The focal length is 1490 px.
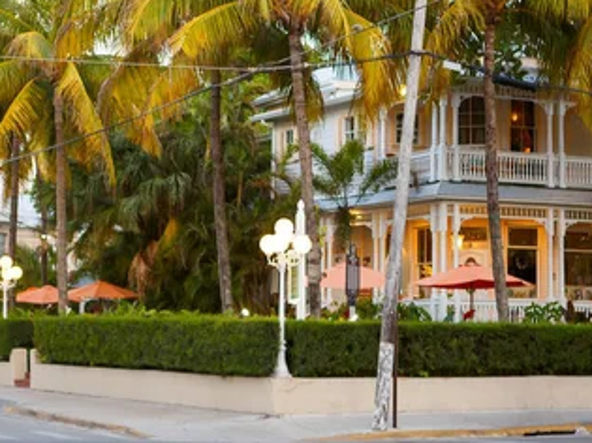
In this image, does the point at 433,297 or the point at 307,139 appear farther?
the point at 433,297

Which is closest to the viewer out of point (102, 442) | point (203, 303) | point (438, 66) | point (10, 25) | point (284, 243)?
point (102, 442)

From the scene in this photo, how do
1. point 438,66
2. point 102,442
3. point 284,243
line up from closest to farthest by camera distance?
point 102,442 → point 284,243 → point 438,66

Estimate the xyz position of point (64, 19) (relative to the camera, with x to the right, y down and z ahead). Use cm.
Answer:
(-608, -531, 3896)

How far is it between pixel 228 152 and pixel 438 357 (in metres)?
21.1

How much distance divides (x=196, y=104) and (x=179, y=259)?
5701 mm

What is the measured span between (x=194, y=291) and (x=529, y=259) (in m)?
11.4

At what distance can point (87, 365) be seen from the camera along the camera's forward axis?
110 feet

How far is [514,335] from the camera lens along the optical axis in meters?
28.8

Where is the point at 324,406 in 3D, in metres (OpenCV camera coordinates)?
(0.51, 3.34, 26.93)

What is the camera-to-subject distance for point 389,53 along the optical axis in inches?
1263

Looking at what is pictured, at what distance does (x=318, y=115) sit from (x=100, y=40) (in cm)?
605

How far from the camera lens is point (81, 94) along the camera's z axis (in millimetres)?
38021

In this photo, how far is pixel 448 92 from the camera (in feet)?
125

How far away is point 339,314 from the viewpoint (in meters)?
35.4

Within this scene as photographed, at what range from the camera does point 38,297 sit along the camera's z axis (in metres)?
53.3

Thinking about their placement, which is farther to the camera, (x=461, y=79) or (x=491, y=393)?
(x=461, y=79)

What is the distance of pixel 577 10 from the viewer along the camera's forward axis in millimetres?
31167

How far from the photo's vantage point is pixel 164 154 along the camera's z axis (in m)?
49.2

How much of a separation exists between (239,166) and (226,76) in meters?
5.25

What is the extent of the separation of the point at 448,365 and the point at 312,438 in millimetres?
5444

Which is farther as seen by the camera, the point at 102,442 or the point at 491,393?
the point at 491,393

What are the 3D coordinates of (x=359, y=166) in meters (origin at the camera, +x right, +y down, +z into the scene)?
(1.76, -1.53, 41.00)
